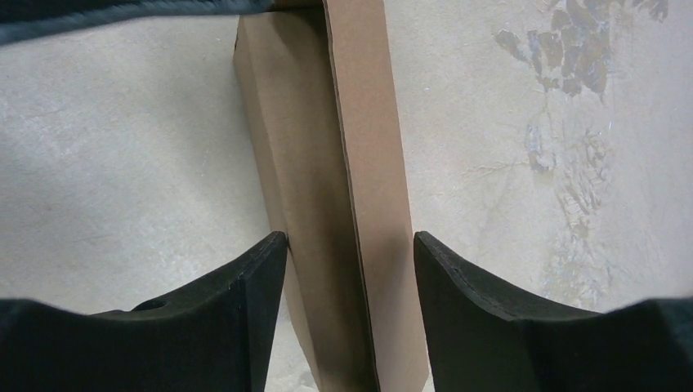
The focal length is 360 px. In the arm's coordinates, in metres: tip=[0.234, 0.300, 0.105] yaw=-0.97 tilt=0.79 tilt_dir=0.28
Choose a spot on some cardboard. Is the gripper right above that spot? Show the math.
Cardboard: at (311, 59)
Spot straight below the gripper: (349, 238)
Gap right in the image ≈ -0.015 m
Gap up in the image ≈ 0.070 m
Image right, in the arm's axes = (cos(yaw), sin(yaw)) = (cos(-0.97), sin(-0.97)) = (0.565, -0.825)
Image up, in the arm's axes = (-sin(yaw), cos(yaw)) = (0.825, 0.565)
Move = gap right * image right + gap up * image up = -0.015 * (0.565, -0.825) + 0.070 * (0.825, 0.565) = (0.049, 0.052) m
Target = tip + move = (0.234, 0.300) + (0.049, 0.052) = (0.283, 0.352) m
Length of the move = sqrt(0.049^2 + 0.052^2) = 0.071 m
Lined up (within 0.02 m)? 0.071 >= 0.02, so no
